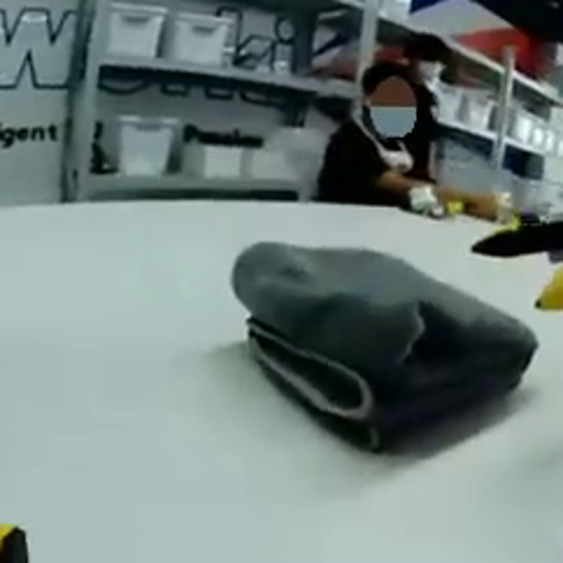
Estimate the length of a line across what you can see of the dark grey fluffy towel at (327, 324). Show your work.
Real size ≈ 19.3 cm
Endpoints: (233, 276), (477, 401)
Size in pixels = √((477 - 233)² + (401 - 276)²) = 274 px
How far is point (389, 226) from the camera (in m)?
1.111
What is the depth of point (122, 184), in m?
2.111
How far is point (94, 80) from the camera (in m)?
1.786
